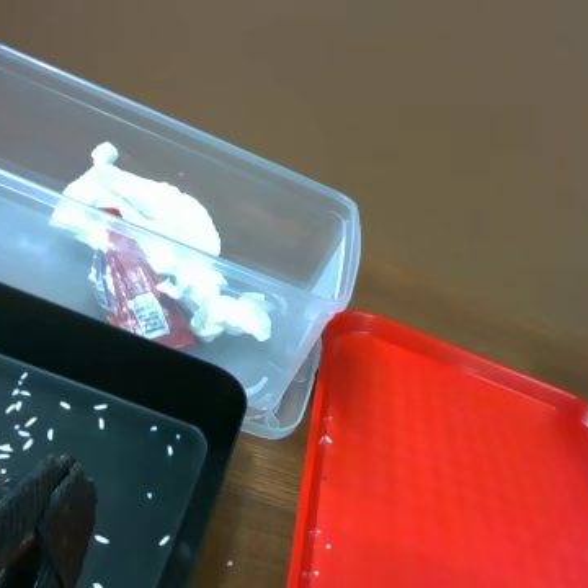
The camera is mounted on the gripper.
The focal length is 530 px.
- The gripper must shift which way to line up with the red tray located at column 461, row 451, left or right?
= right
- camera to the red tray distance pls
Use centimetres. A rough figure will do. Number only.
= 40
